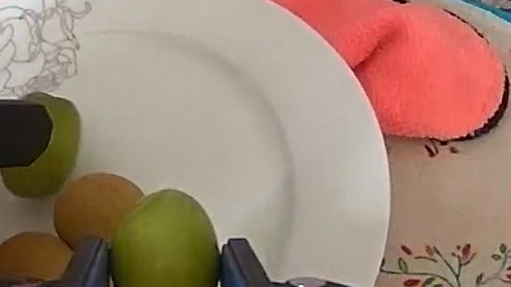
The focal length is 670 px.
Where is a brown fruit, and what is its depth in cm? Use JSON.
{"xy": [91, 203], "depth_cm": 20.0}
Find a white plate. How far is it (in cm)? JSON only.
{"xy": [202, 88], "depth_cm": 25.1}
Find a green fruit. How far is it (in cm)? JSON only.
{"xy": [162, 247], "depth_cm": 13.5}
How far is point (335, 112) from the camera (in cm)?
22.4
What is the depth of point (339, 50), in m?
0.240
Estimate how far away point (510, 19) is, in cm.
27.9
